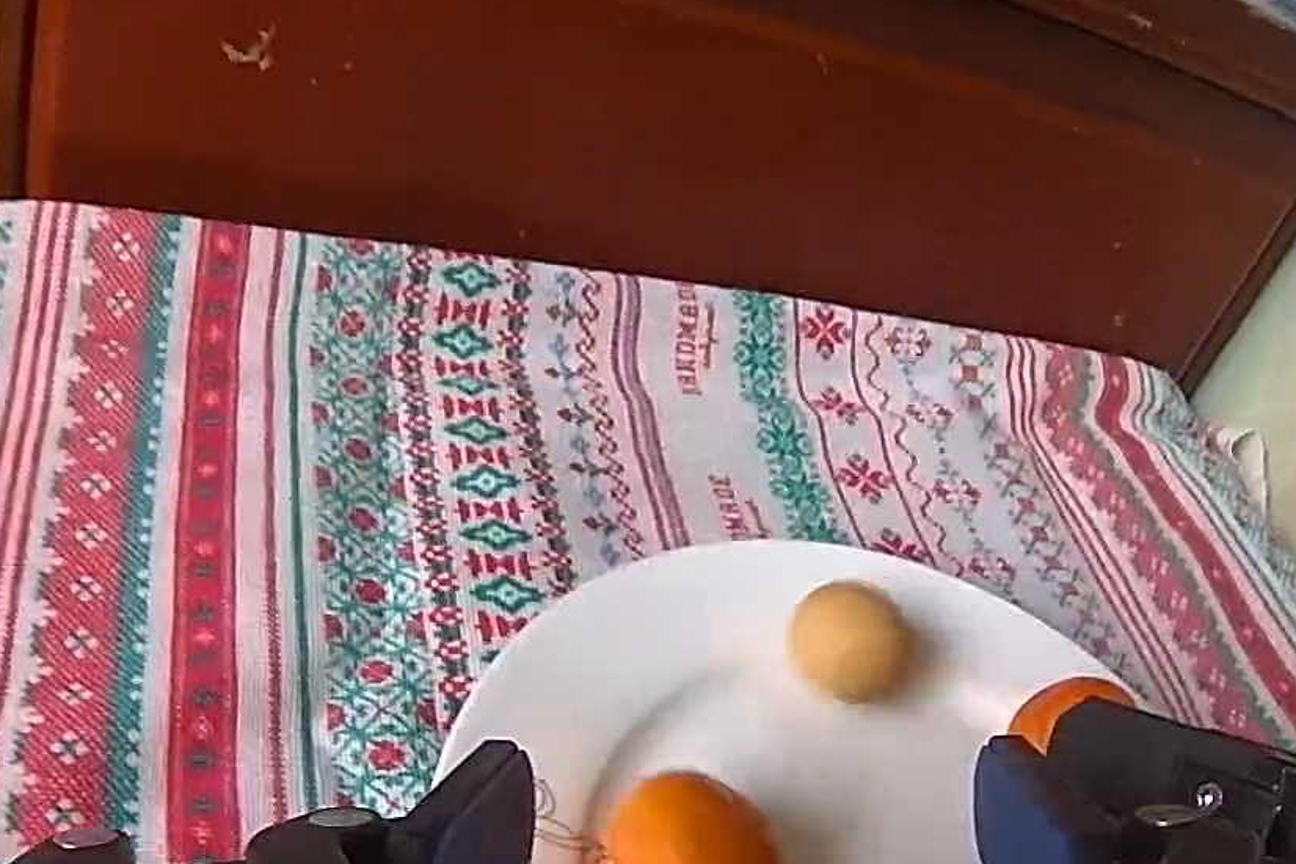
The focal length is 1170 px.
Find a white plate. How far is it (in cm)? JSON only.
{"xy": [587, 703], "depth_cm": 24.0}
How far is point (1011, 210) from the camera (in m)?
0.380
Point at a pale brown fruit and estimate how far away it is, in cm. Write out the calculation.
Pixel: (849, 640)
Endpoints: (803, 600), (905, 691)
Size in the image = √((905 − 803)² + (691 − 600)²) = 137 px
Real size ≈ 3.3 cm
Distance = focal length × real size ÷ size in the image = 1170 × 3.3 ÷ 137 = 28.2 cm
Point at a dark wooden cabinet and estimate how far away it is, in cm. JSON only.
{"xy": [603, 29], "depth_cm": 29.7}
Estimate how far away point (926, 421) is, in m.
0.376
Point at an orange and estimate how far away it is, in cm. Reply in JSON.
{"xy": [692, 847], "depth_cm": 21.0}
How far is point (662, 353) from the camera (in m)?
0.347
